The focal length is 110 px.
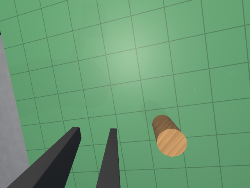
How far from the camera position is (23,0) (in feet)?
0.706

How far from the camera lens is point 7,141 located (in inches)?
43.36

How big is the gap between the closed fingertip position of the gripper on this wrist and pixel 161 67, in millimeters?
145

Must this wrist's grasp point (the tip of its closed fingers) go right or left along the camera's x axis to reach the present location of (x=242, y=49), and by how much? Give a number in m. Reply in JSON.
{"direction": "right", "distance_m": 0.202}

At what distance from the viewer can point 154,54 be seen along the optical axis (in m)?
0.189

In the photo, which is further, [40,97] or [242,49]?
[40,97]

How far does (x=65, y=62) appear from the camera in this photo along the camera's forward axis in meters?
0.213

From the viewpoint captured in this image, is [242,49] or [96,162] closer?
[242,49]

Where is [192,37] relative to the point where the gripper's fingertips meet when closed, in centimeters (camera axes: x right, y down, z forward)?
(13.3, -12.4, 7.4)

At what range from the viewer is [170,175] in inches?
7.93

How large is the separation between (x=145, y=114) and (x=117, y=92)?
63 millimetres

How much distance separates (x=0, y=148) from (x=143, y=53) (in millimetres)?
1675

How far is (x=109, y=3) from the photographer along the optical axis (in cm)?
19.2

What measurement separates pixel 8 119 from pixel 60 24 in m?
1.365

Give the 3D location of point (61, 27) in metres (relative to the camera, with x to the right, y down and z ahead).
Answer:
(-0.117, -0.120, 0.209)

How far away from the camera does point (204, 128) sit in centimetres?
18.7

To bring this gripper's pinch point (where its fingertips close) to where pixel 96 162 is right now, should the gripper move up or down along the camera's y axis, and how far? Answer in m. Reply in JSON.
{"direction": "down", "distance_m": 0.096}

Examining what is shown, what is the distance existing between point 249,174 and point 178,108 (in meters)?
0.151

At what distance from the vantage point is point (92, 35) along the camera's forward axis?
20.1 centimetres

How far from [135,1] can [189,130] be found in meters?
0.229

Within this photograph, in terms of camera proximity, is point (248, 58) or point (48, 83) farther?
point (48, 83)

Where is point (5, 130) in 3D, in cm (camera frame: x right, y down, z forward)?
(-113.9, 34.6, 109.3)

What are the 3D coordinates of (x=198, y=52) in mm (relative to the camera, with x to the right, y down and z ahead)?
(115, -65, 179)

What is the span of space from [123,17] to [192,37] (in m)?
0.115

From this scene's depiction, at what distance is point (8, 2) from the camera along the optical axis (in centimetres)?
22.0
